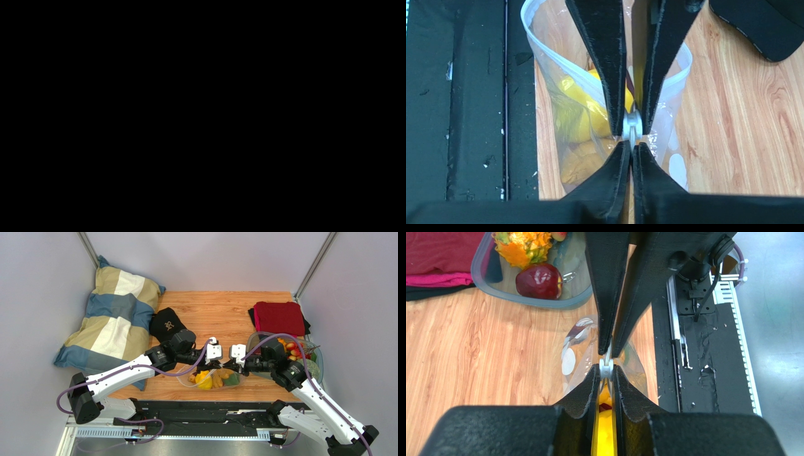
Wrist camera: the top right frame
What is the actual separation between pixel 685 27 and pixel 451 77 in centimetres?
35.9

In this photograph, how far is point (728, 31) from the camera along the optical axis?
459 millimetres

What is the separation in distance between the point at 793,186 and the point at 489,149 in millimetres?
415

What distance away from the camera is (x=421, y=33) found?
0.401 metres

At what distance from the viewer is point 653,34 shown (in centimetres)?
11.0

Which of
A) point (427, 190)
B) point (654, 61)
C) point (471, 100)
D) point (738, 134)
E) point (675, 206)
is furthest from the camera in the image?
point (738, 134)

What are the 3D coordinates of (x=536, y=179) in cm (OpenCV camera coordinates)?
(-8.3, 8.3, 37.0)

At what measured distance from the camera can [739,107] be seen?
421 millimetres

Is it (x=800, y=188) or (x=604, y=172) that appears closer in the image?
(x=604, y=172)

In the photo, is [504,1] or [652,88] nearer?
[652,88]

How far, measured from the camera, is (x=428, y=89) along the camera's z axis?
380 mm

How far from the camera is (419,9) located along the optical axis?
0.411 m

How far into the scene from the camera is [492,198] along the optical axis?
0.353m

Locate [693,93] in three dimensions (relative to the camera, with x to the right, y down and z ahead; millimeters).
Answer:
(130, -27, 420)

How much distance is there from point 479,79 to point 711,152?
324 mm

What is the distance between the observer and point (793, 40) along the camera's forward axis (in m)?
0.450

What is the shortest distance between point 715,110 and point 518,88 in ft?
0.914

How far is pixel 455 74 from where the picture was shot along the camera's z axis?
1.281ft

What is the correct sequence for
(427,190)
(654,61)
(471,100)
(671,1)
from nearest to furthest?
(671,1) → (654,61) → (427,190) → (471,100)

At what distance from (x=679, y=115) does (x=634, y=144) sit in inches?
11.01

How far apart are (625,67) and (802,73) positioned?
1.503 feet

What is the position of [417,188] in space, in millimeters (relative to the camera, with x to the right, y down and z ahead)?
(-210, 87, 345)

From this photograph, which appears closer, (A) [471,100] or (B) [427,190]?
(B) [427,190]
